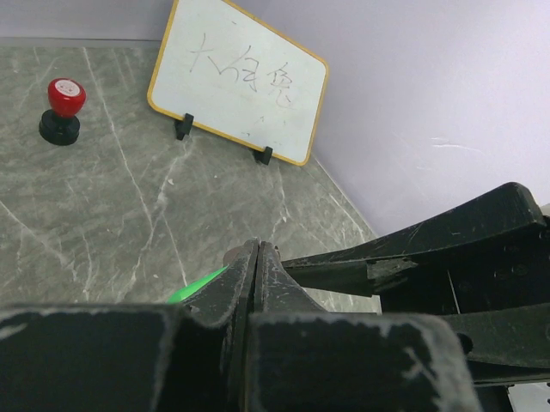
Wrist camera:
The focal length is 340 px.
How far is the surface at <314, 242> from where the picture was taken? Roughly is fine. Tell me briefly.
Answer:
About 58 cm.
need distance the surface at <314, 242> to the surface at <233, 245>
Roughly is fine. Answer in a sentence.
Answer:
I get 16 cm.
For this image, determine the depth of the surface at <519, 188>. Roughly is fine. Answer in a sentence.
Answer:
It's about 14 cm away.
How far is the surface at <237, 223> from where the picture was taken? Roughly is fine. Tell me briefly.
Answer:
Approximately 50 cm.
